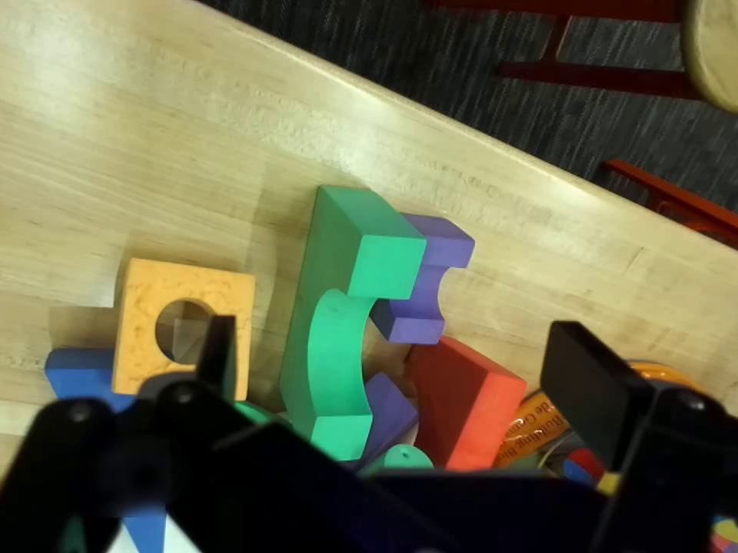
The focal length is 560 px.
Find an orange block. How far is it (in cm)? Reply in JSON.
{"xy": [471, 392], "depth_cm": 36.0}
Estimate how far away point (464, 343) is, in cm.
43.7
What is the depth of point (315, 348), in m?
0.35
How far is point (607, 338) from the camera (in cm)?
47.3
